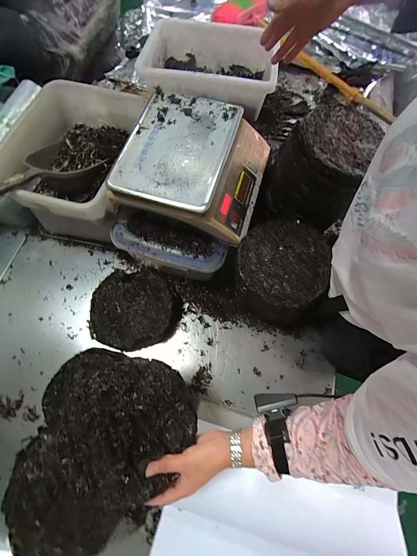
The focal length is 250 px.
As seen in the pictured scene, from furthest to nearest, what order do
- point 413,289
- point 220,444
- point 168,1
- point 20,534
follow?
point 168,1 → point 20,534 → point 220,444 → point 413,289

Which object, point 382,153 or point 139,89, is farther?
point 139,89

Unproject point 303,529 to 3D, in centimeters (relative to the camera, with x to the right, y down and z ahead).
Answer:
(20.0, 53.1, 53.1)

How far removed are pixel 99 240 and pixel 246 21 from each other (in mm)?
950

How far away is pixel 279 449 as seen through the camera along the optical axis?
1.217ft

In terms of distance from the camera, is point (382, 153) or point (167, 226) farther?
point (167, 226)

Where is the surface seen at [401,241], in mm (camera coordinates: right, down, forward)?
(187, -35, 244)

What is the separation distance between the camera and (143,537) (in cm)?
55.6

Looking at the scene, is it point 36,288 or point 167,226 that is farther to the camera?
point 36,288

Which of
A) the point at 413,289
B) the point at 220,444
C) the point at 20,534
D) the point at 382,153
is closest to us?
the point at 413,289

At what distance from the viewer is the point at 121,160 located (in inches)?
21.91

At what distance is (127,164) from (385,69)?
930 millimetres

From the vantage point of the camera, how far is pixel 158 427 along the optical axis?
0.399 metres

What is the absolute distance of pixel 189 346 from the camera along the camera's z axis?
701 millimetres

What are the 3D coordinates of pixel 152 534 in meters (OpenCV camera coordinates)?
(-0.126, 0.574, 0.562)

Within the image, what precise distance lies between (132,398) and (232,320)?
39.1cm

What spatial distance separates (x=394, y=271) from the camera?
0.826 ft

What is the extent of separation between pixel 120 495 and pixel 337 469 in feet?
1.049

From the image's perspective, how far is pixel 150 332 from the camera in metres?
0.647

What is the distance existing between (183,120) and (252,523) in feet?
3.029

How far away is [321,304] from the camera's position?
55.9 cm

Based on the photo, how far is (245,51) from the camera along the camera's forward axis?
0.819m

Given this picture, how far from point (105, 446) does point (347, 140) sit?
2.364ft
